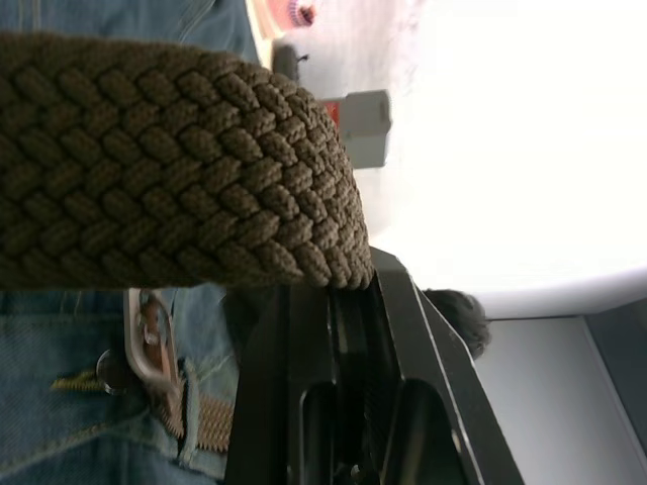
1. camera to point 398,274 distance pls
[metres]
0.07
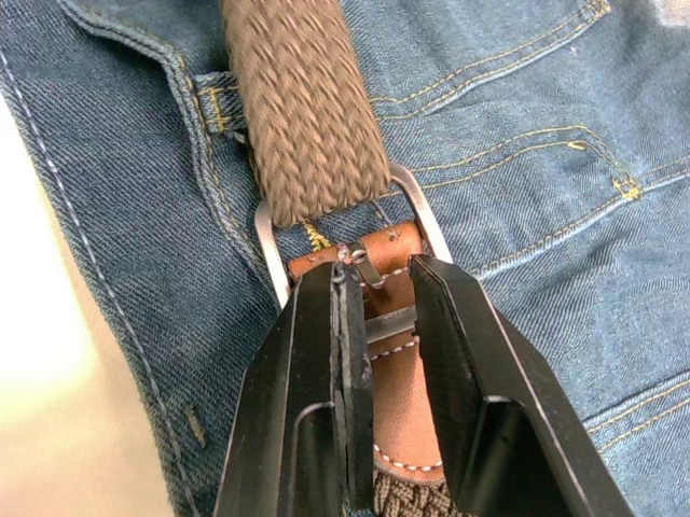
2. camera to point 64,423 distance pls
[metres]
0.09
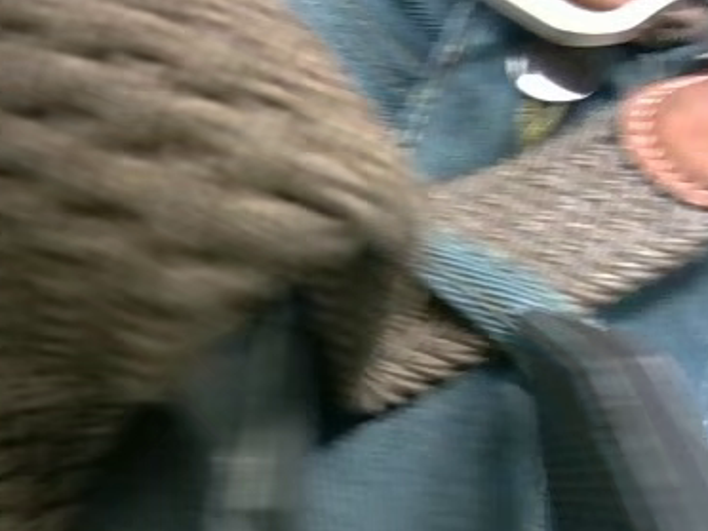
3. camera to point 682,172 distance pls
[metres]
0.13
